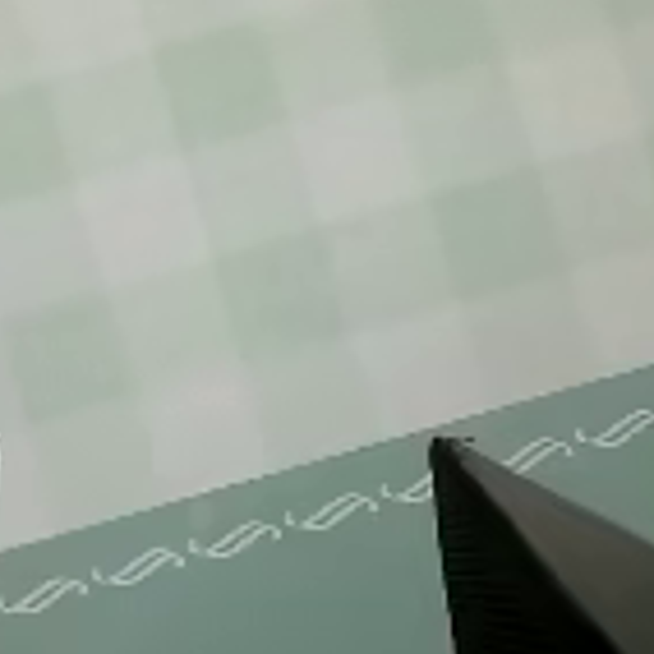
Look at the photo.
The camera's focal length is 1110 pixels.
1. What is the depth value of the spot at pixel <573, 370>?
About 39.0 cm.
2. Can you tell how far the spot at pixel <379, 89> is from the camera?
That's 38.8 cm.
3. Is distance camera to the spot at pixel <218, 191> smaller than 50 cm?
Yes
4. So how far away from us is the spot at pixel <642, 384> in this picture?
Close to 39.2 cm.
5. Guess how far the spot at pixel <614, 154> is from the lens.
It's 39.2 cm away.
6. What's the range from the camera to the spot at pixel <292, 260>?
Approximately 38.5 cm.
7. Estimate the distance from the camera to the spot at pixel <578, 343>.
I'd say 39.1 cm.
